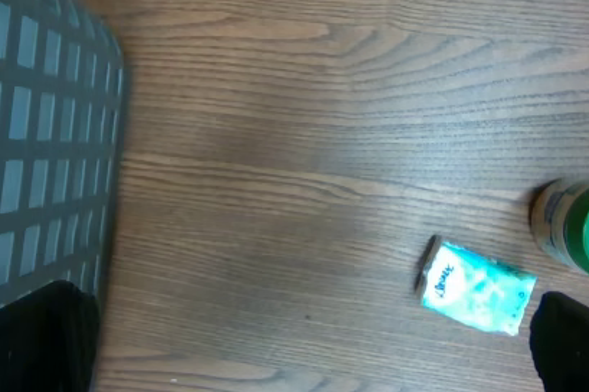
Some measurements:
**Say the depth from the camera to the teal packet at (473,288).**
Around 343 millimeters

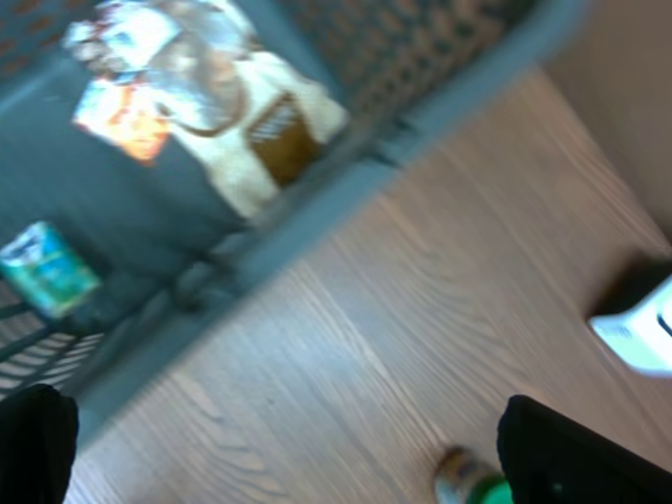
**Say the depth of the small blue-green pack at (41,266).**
Around 379 millimeters

